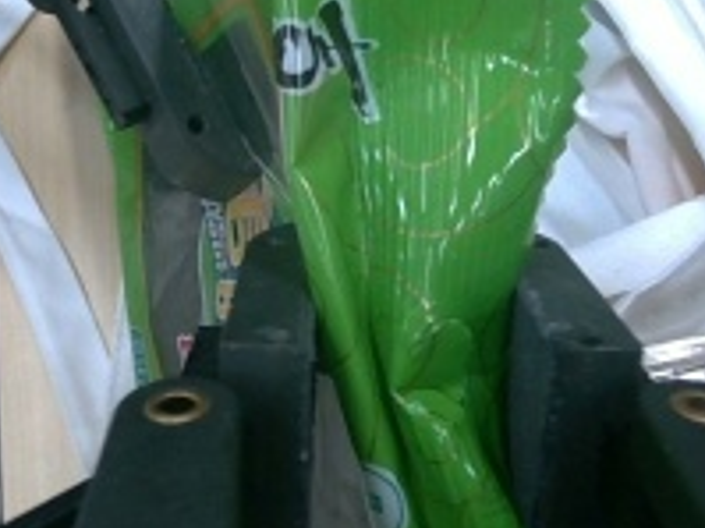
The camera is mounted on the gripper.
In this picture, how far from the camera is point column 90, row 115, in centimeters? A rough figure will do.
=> 34 cm
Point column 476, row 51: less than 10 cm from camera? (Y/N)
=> Y
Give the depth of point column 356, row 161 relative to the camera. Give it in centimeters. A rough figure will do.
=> 9 cm
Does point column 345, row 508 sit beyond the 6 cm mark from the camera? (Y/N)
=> Y
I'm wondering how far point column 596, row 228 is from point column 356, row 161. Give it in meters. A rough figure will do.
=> 0.23 m
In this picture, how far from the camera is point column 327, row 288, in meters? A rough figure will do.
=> 0.09 m
